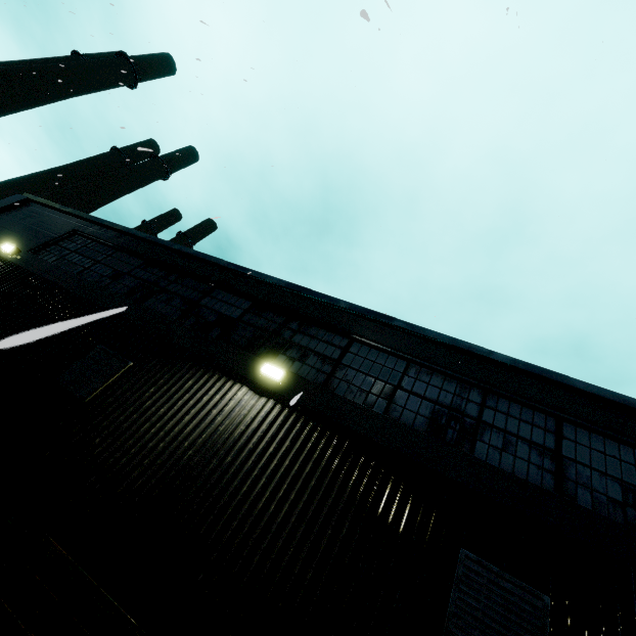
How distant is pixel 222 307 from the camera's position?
25.9ft

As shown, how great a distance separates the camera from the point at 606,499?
15.3 feet

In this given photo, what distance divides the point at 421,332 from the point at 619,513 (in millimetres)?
3870

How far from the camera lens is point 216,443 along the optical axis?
5264 mm

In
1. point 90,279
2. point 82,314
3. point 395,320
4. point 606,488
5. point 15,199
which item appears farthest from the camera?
point 15,199

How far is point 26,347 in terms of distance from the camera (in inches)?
272

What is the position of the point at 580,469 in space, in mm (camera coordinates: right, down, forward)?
(4005, 2321, 4973)

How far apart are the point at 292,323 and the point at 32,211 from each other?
36.8 ft

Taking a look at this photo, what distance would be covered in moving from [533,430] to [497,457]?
0.88m

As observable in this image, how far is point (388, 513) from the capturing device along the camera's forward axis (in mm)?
4473

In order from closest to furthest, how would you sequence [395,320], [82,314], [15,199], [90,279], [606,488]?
[606,488]
[395,320]
[82,314]
[90,279]
[15,199]

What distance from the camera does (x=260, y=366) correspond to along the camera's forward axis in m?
6.38

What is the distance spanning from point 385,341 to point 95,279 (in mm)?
7836

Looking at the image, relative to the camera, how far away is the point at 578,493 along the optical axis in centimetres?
474

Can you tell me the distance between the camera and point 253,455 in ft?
16.7

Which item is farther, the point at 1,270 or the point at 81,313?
the point at 1,270

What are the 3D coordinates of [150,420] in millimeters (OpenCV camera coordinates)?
(-2854, 1761, 5584)

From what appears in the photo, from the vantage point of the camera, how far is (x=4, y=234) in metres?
10.5

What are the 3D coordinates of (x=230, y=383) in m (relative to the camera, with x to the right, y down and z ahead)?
(-1.63, 1.23, 6.09)

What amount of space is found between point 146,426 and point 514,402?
643 centimetres

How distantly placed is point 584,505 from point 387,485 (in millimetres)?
2786

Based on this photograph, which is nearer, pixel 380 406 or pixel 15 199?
pixel 380 406
